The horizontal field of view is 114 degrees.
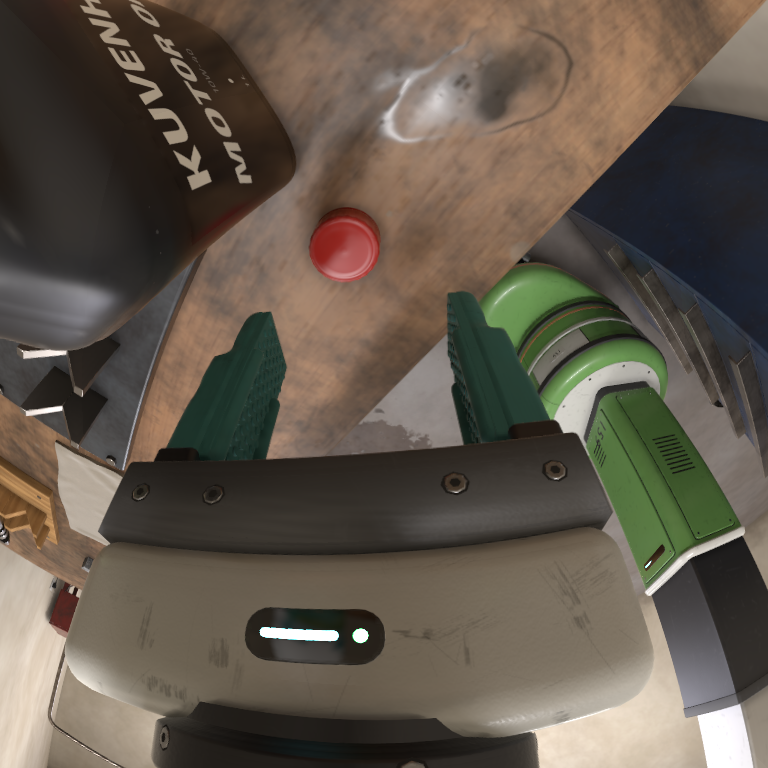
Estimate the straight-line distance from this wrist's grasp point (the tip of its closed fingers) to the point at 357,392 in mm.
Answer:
138

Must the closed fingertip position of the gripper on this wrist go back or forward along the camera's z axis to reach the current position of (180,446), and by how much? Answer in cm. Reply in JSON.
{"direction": "back", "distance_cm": 6.4}

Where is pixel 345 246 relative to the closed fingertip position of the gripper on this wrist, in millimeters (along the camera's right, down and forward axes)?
(-12, -52, 44)

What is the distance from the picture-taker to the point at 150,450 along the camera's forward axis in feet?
1.080

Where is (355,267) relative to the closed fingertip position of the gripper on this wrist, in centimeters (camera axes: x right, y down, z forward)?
(-0.7, -4.3, 5.2)

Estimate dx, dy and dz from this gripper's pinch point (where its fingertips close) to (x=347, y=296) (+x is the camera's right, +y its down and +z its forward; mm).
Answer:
(-14, -34, 86)

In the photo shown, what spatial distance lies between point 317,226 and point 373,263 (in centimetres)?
3.7

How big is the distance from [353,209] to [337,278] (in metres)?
0.041

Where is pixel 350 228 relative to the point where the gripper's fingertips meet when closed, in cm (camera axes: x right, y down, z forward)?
(-0.9, -6.0, 3.8)

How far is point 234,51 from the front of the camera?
0.459 feet

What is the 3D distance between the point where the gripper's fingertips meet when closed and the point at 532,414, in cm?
8.4

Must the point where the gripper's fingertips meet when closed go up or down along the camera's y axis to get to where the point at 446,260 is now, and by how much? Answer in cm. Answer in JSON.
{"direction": "up", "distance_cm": 5.4}

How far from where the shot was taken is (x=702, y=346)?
1.810 ft

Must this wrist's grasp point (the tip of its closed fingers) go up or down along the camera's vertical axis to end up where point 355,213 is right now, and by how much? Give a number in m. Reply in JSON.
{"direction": "up", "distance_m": 0.071}

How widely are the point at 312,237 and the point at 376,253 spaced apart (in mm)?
36

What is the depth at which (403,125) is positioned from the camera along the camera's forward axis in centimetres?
17.3

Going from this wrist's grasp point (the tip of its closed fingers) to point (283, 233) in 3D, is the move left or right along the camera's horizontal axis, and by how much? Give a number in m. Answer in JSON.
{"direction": "left", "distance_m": 0.051}

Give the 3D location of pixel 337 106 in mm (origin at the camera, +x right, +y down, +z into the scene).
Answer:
(-25, -147, 166)

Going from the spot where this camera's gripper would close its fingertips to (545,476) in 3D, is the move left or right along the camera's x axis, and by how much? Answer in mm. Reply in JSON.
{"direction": "right", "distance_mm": 36}

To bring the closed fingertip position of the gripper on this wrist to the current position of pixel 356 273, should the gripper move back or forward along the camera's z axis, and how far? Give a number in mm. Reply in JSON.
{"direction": "forward", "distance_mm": 54}
